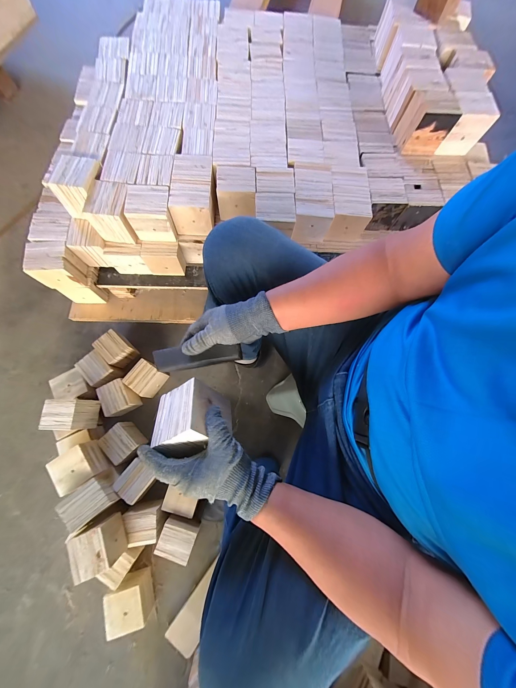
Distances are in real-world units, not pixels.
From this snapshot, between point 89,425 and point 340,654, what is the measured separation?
2.319ft

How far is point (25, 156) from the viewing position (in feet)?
3.321

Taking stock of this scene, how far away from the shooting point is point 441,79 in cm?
56.5

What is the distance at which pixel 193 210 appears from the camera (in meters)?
0.547

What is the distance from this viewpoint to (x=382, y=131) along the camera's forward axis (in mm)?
635

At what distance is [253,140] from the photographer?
595mm

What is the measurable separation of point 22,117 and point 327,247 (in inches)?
57.43

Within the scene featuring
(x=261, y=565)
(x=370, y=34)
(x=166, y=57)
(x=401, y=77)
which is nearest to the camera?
(x=261, y=565)

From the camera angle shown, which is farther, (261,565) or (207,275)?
(207,275)

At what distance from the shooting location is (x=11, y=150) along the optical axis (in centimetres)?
101.3

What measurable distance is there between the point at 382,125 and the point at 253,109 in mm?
348

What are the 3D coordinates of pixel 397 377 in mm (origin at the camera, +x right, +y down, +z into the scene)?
(154, 37, 263)

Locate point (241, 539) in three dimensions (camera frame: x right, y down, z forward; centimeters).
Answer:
(-2.7, 31.6, 38.4)

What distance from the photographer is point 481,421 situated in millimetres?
183

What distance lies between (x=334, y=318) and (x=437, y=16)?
91.0cm

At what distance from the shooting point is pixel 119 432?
0.692 metres

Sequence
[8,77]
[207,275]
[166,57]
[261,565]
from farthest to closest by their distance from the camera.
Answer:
1. [8,77]
2. [166,57]
3. [207,275]
4. [261,565]

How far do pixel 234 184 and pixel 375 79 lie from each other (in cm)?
55.8

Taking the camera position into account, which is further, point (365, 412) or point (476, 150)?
point (476, 150)

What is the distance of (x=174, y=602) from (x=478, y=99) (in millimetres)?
1516

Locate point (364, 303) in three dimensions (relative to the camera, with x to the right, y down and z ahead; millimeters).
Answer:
(157, -59, 353)

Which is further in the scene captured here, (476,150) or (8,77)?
(8,77)

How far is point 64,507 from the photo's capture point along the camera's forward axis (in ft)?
1.851
